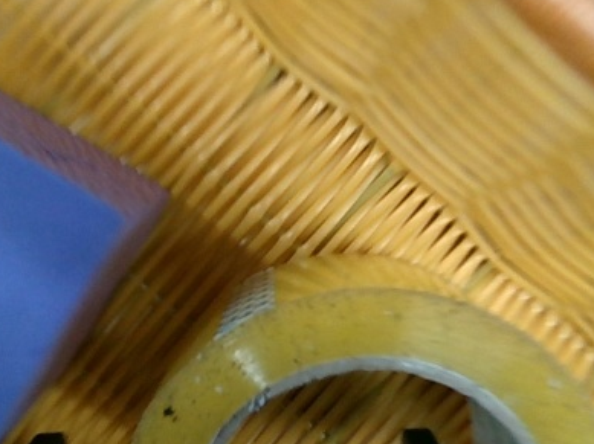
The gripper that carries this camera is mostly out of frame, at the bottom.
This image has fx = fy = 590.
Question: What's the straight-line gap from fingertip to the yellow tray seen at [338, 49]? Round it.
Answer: 11 cm

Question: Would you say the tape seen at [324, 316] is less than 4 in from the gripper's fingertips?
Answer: Yes

